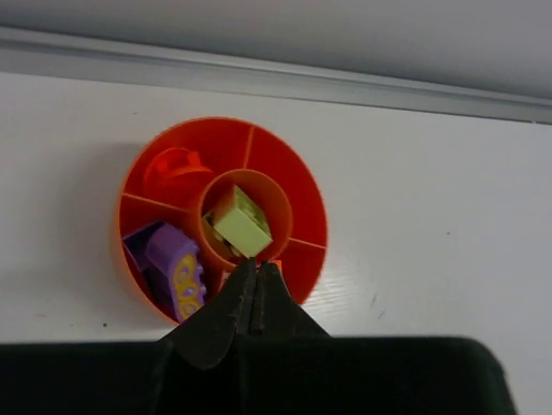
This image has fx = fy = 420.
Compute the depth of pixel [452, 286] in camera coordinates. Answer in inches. Somewhere near 19.1 in.
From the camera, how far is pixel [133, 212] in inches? I'd estimate 10.4 in.
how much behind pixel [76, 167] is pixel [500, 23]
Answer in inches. Roughly 4.8 in.
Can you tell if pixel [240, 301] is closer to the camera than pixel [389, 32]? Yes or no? Yes.
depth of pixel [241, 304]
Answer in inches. Around 4.0 in.
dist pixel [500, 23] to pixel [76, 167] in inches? Around 17.7 in, point to point.
